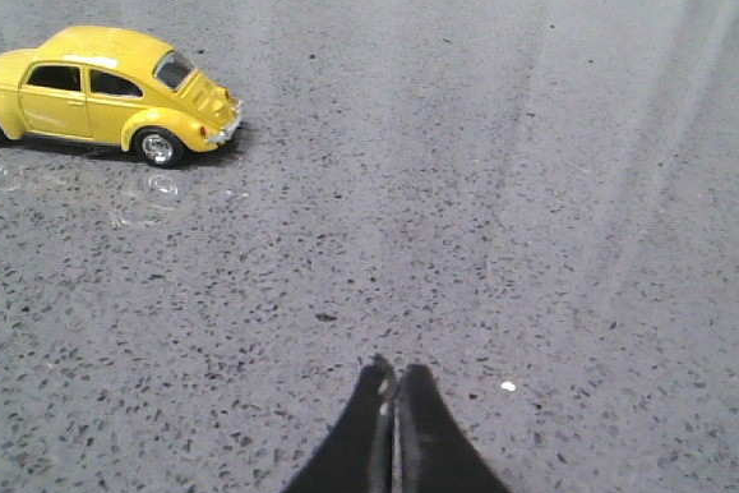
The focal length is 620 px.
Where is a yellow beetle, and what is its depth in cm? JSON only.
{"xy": [115, 86], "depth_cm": 23.2}
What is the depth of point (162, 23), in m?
0.37
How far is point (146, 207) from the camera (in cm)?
22.4
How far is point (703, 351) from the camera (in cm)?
19.2
